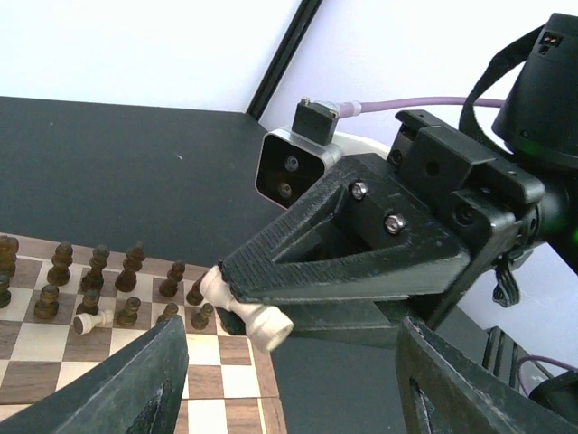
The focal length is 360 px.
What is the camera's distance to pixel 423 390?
78 mm

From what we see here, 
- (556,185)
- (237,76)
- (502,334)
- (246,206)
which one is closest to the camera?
(556,185)

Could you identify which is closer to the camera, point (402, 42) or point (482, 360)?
point (482, 360)

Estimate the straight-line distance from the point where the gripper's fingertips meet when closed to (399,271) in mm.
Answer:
44

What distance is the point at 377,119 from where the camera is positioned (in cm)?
74.9

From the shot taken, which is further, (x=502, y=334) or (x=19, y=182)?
(x=502, y=334)

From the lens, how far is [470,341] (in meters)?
0.607

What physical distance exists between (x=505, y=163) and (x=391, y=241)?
0.051 meters

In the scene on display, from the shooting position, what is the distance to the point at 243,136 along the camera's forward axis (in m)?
0.752

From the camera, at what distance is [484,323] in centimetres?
70.8

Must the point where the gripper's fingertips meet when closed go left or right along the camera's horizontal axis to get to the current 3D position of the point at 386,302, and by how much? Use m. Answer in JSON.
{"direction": "right", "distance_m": 0.039}

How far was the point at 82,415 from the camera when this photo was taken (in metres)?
0.052

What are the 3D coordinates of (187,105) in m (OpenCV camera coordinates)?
(-0.221, -0.243, 0.754)

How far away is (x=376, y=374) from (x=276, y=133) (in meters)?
0.354

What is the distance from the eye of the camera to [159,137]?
58.4cm

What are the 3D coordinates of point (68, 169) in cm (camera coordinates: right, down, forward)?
(-27.1, -6.0, 42.6)

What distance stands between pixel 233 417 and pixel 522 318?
625 millimetres

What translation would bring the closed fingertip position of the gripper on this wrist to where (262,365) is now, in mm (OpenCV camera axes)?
(-27, 105, 237)

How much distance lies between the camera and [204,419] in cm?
27.2

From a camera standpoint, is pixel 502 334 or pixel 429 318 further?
pixel 502 334

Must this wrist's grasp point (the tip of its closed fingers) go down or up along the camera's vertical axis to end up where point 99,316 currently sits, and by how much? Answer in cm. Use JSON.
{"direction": "down", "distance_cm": 4.4}

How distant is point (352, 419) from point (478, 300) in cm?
46.4

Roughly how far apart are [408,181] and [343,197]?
0.091ft

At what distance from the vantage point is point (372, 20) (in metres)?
0.720

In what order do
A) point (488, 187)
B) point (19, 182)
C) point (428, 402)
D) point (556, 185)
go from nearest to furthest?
point (428, 402) → point (488, 187) → point (556, 185) → point (19, 182)

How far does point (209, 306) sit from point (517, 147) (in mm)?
263

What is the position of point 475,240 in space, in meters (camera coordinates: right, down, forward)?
(0.063, 0.007, 0.120)
